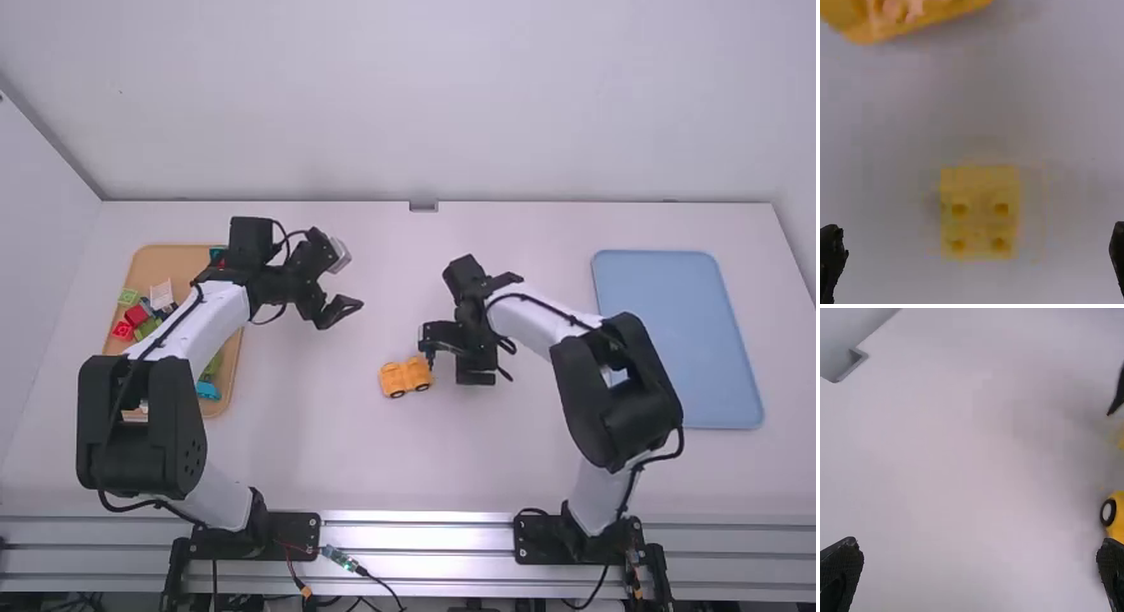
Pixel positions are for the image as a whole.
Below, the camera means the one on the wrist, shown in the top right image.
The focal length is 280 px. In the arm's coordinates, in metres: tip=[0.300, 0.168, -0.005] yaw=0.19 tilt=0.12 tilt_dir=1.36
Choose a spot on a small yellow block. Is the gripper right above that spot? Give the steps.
Small yellow block: pixel (979, 213)
Spot straight below the gripper: (976, 221)
Gap right in the image: about 0.001 m
Gap up in the image: about 0.004 m
Image right, in the arm's axes = (cos(yaw), sin(yaw)) = (cos(0.19), sin(0.19)) = (0.982, 0.189)
Image up, in the arm's axes = (-sin(yaw), cos(yaw)) = (-0.189, 0.982)
Move = gap right * image right + gap up * image up = 0.001 * (0.982, 0.189) + 0.004 * (-0.189, 0.982) = (0.000, 0.004) m
Goal = tip + move = (0.300, 0.168) + (0.000, 0.004) = (0.300, 0.172) m
Length of the move = sqrt(0.000^2 + 0.004^2) = 0.004 m
Lined up (within 0.02 m)? 0.004 < 0.02, so yes
